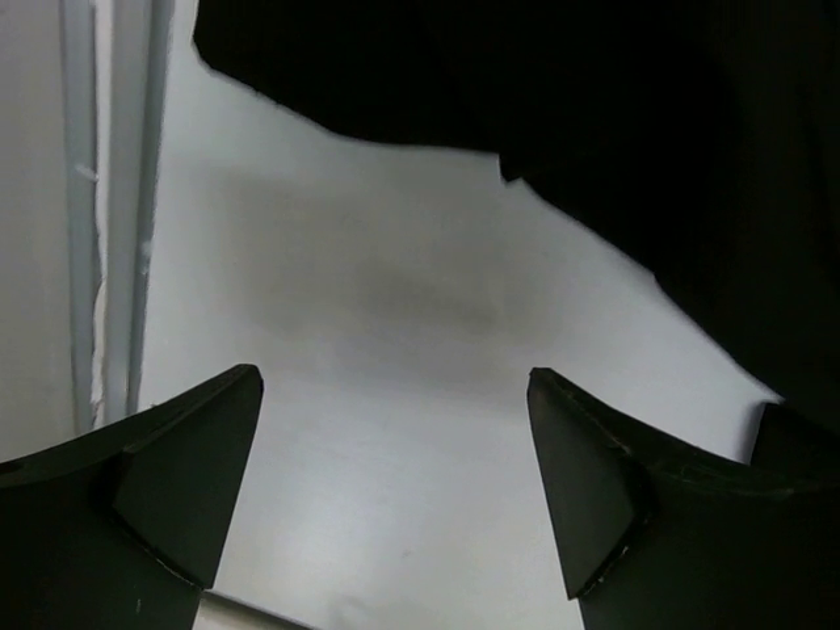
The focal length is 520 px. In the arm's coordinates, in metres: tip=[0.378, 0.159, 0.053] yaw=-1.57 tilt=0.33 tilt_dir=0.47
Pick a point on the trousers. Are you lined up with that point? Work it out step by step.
Trousers: at (630, 131)
Going straight down, the gripper lands at: (413, 306)
Offset right in the image ≈ 0.057 m
Offset up in the image ≈ 0.065 m
Image right, in the arm's axes = (cos(yaw), sin(yaw)) = (cos(-1.57), sin(-1.57)) = (0.001, -1.000)
Image up, in the arm's axes = (-sin(yaw), cos(yaw)) = (1.000, 0.001)
Move = offset right × image right + offset up × image up = 0.057 × (0.001, -1.000) + 0.065 × (1.000, 0.001) = (0.065, -0.057) m
Goal = tip + move = (0.378, 0.159) + (0.065, -0.057) = (0.443, 0.102) m
Distance to move = √(0.065² + (-0.057)²) = 0.086 m
Lined up (within 0.02 m)? 0.086 ≥ 0.02, so no
